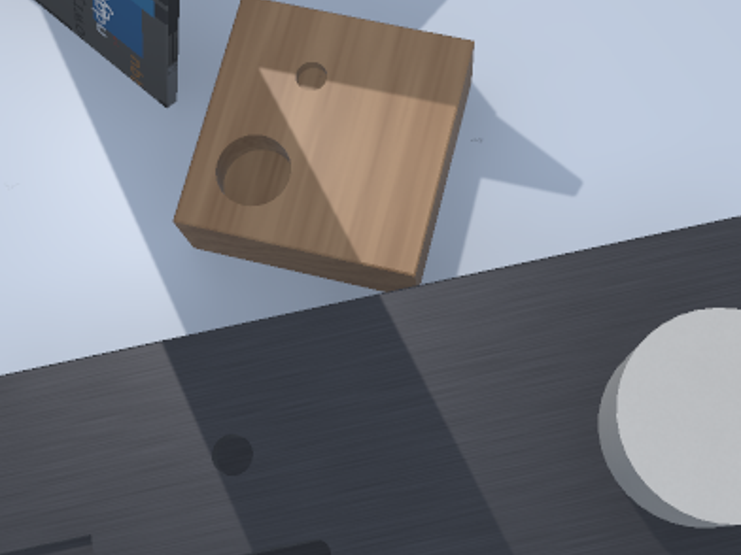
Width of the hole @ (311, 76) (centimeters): 0.8
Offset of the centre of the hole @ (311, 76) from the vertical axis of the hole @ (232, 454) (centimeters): 10.0
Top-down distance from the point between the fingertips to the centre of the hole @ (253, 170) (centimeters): 11.8
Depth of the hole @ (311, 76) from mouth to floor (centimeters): 0.3
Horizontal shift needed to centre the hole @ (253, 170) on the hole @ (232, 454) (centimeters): 7.4
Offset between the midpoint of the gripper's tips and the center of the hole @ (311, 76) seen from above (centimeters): 13.8
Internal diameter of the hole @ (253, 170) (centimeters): 1.9
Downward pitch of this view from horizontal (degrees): 74
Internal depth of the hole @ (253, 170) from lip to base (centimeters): 1.0
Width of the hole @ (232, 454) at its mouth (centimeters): 0.9
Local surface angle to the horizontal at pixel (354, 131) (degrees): 0
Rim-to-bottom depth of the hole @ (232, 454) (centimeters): 0.6
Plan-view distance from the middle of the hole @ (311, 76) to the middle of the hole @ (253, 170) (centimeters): 2.9
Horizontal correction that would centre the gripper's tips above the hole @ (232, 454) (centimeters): 5.7
